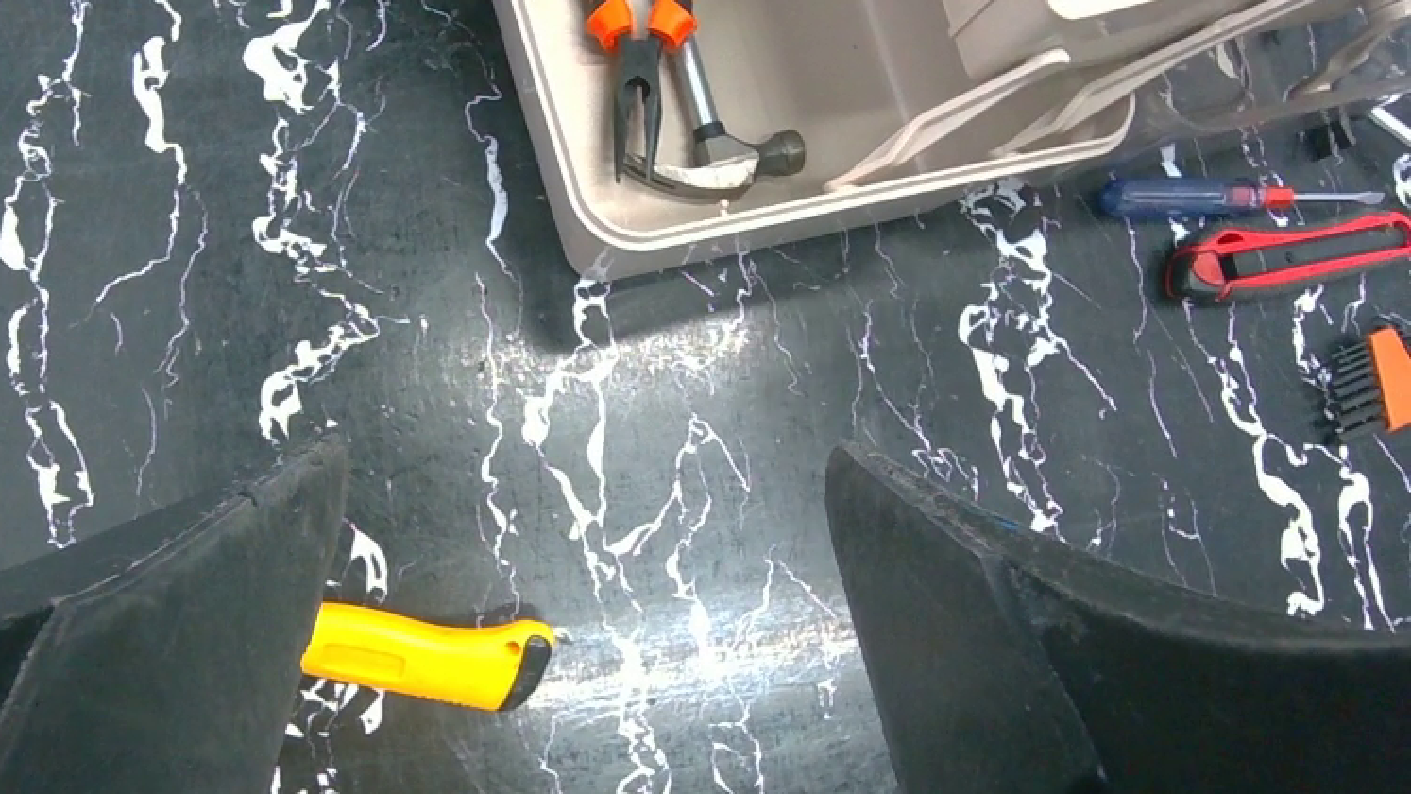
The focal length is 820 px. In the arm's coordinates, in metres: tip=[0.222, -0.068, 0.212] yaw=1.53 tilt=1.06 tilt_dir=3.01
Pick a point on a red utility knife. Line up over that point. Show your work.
Red utility knife: pixel (1241, 261)
Going straight down, the gripper lands at: (506, 483)
Error right in the image ~ 0.361 m
Error up in the image ~ 0.112 m
Image right, in the arm's axes = (cos(yaw), sin(yaw)) = (cos(1.53), sin(1.53)) = (0.041, 0.999)
Image up, in the arm's axes = (-sin(yaw), cos(yaw)) = (-0.999, 0.041)
Move = error right * image right + error up * image up = 0.361 * (0.041, 0.999) + 0.112 * (-0.999, 0.041) = (-0.097, 0.365) m
Goal = tip + move = (0.222, -0.068) + (-0.097, 0.365) = (0.125, 0.297) m
Distance to move = sqrt((-0.097)**2 + 0.365**2) = 0.378 m
Already lined up (within 0.02 m)? 0.378 >= 0.02, so no
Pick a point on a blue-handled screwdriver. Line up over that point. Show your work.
Blue-handled screwdriver: pixel (1136, 199)
Going straight down, the gripper lands at: (506, 483)
Error right in the image ~ 0.310 m
Error up in the image ~ 0.143 m
Image right, in the arm's axes = (cos(yaw), sin(yaw)) = (cos(1.53), sin(1.53)) = (0.041, 0.999)
Image up, in the arm's axes = (-sin(yaw), cos(yaw)) = (-0.999, 0.041)
Move = error right * image right + error up * image up = 0.310 * (0.041, 0.999) + 0.143 * (-0.999, 0.041) = (-0.130, 0.316) m
Goal = tip + move = (0.222, -0.068) + (-0.130, 0.316) = (0.092, 0.248) m
Distance to move = sqrt((-0.130)**2 + 0.316**2) = 0.342 m
Already lined up (within 0.02 m)? 0.342 >= 0.02, so no
